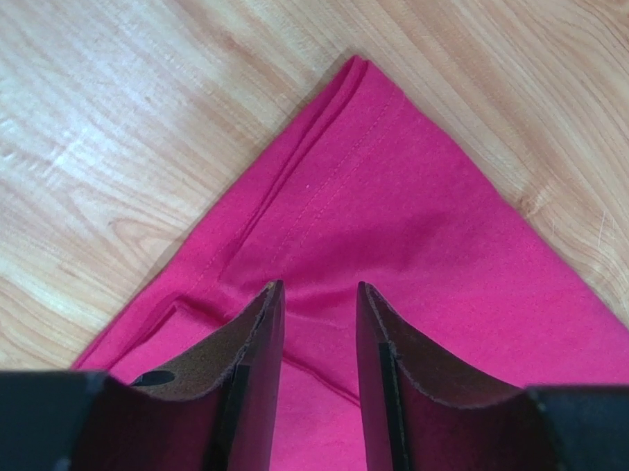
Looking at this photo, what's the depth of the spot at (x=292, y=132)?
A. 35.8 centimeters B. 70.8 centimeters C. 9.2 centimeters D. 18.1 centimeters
D. 18.1 centimeters
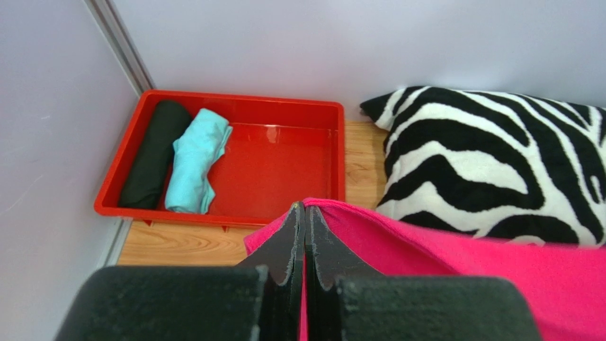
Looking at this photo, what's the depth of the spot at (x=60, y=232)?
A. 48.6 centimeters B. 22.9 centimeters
A. 48.6 centimeters
